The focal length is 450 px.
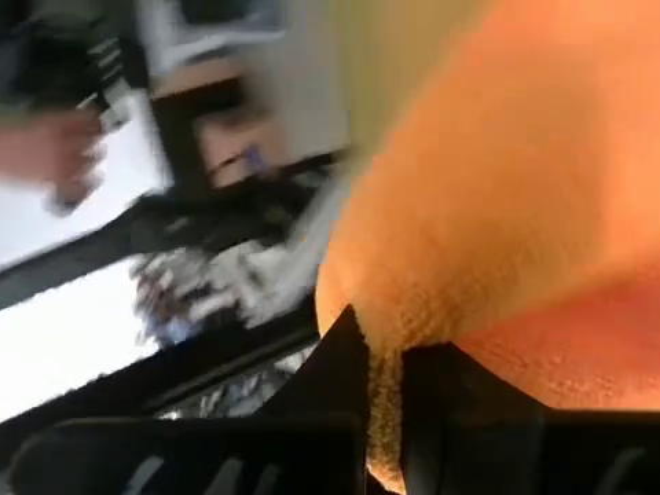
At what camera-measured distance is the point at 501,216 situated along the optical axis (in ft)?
0.297

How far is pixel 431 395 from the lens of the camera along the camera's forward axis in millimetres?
66

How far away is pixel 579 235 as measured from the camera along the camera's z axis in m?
0.093

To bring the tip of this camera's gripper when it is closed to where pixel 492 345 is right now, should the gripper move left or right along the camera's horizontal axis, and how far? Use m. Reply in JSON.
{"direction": "right", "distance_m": 0.022}

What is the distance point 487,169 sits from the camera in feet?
0.304

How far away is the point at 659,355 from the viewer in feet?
0.337

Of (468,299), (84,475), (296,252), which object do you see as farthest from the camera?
(296,252)

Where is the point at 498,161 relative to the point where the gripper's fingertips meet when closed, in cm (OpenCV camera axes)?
(2.3, -3.7, -1.6)

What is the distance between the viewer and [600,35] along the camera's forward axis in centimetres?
9.5

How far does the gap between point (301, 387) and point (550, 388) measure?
61 millimetres

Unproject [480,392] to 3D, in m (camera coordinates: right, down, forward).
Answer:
(0.022, 0.021, 0.064)

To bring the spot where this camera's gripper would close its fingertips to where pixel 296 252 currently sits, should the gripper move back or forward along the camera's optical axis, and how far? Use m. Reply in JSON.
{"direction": "forward", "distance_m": 0.208}

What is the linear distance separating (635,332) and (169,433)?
0.107 meters

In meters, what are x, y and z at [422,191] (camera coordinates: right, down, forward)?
(0.019, -0.012, 0.093)

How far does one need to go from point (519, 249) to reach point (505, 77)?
3.8 centimetres

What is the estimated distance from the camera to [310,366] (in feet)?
0.240

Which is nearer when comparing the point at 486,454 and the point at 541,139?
the point at 486,454

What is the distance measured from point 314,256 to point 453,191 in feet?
0.734

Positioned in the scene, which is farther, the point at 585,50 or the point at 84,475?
the point at 585,50

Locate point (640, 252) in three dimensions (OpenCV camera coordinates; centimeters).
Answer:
(7.0, 0.1, 9.9)

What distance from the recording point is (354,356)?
0.077 metres

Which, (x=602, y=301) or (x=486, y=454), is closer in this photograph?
(x=486, y=454)

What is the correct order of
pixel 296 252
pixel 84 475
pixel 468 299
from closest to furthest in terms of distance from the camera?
pixel 84 475
pixel 468 299
pixel 296 252

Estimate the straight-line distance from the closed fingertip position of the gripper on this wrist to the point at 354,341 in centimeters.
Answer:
2.7

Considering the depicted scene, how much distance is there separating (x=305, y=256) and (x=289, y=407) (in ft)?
0.829

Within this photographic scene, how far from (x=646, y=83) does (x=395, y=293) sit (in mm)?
73

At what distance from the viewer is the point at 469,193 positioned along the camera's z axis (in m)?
0.092
